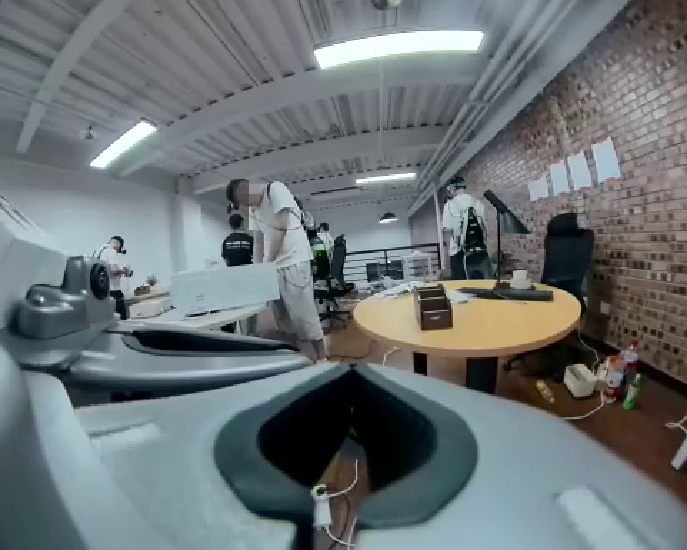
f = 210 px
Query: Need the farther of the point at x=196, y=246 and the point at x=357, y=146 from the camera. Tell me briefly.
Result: The point at x=196, y=246.
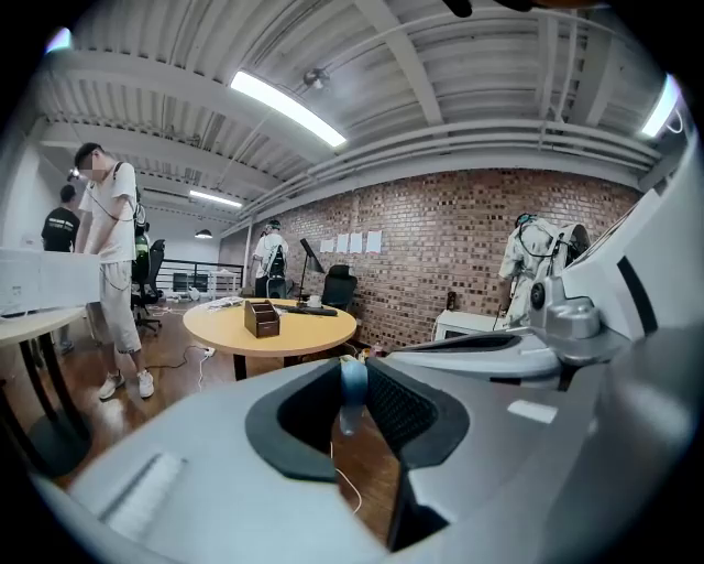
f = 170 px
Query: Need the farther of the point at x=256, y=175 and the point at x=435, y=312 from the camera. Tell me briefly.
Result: The point at x=256, y=175.
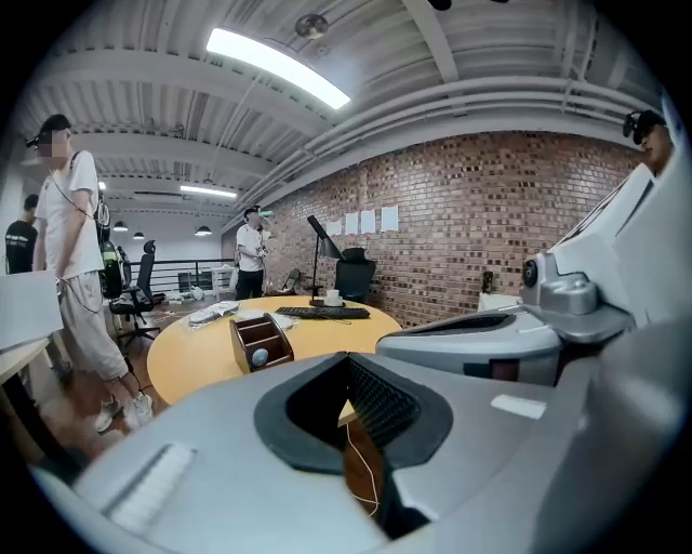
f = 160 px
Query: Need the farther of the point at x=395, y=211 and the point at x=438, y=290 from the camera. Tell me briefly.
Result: The point at x=395, y=211.
